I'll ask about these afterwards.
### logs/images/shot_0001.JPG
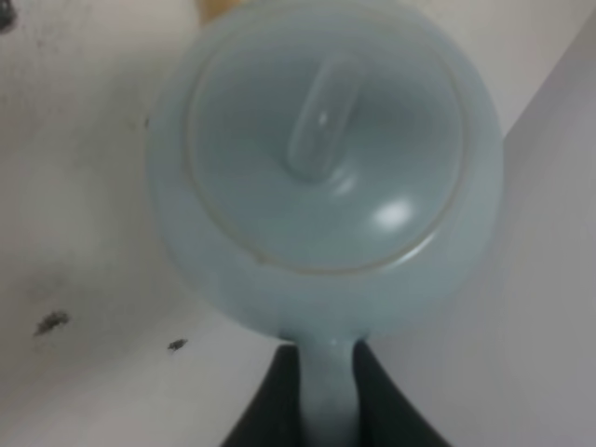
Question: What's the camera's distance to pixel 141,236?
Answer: roughly 21.5 centimetres

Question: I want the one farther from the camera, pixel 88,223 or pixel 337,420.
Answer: pixel 88,223

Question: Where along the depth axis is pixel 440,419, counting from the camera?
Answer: roughly 43.3 centimetres

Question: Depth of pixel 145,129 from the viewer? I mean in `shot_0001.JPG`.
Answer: roughly 19.0 centimetres

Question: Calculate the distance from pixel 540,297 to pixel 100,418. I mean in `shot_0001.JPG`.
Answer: roughly 39.5 centimetres

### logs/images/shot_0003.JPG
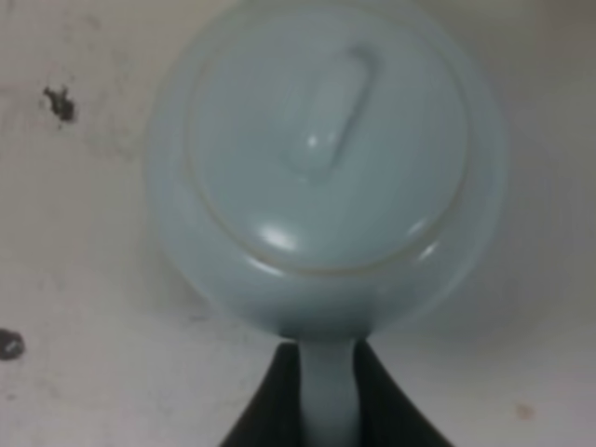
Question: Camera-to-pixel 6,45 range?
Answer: roughly 17.4 centimetres

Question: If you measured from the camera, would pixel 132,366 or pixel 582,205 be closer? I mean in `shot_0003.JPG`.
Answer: pixel 132,366

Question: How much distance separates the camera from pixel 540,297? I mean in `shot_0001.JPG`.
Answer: roughly 42.4 centimetres

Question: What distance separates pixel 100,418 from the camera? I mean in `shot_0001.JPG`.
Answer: roughly 9.1 centimetres

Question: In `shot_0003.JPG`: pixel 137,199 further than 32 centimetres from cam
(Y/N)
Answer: N

